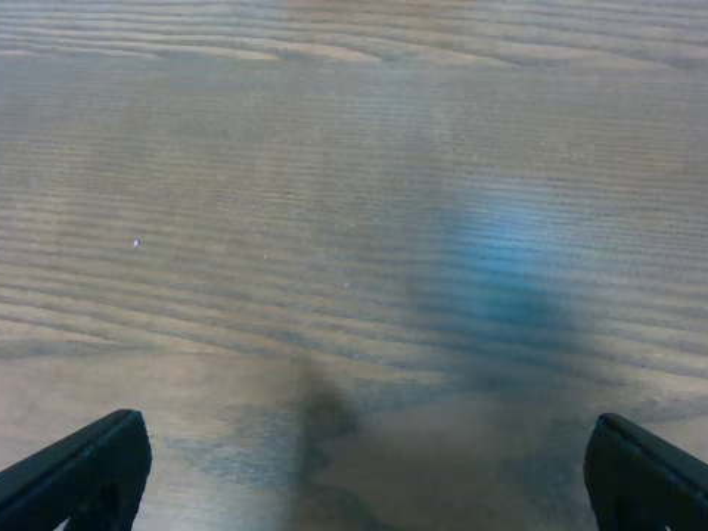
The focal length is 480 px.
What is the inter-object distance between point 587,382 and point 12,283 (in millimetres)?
252

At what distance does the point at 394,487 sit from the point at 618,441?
102 millimetres

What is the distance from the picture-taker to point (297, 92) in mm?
269

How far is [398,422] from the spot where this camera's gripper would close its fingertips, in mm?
88

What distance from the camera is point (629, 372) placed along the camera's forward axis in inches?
7.07

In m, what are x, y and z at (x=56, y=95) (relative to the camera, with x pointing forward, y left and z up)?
(0.284, 0.176, 0.101)

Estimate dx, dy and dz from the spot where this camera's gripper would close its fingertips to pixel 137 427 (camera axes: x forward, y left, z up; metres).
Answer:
(-0.001, 0.043, 0.002)

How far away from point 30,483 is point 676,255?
23.0 centimetres

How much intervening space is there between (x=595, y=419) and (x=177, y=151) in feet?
0.756

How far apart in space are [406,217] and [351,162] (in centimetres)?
4.3

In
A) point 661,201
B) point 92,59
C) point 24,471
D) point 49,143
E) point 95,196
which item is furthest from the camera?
point 92,59

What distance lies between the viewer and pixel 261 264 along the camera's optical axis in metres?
0.216

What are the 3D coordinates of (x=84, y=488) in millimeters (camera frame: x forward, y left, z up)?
(77, 43, -36)

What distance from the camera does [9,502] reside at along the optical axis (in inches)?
2.42

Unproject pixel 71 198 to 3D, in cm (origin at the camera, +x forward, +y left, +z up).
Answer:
(24.4, 14.3, 3.4)

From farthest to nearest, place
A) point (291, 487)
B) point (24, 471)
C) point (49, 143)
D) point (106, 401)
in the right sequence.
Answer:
point (49, 143), point (106, 401), point (291, 487), point (24, 471)

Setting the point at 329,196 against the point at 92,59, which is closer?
the point at 329,196

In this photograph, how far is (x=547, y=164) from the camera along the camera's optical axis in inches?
9.08

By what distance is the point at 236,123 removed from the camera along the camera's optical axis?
0.260 meters

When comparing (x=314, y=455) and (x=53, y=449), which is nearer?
(x=53, y=449)

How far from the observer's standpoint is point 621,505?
0.082 meters

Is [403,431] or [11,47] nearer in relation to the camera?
[403,431]

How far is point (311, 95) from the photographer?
267 mm

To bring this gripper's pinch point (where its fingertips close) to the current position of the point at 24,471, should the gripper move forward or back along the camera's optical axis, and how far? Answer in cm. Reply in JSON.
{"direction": "back", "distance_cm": 2.7}

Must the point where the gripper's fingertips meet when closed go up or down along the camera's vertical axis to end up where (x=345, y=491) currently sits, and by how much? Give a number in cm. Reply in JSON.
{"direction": "down", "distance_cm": 4.6}

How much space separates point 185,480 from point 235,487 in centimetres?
1.9

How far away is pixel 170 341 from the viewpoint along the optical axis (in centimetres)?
20.1
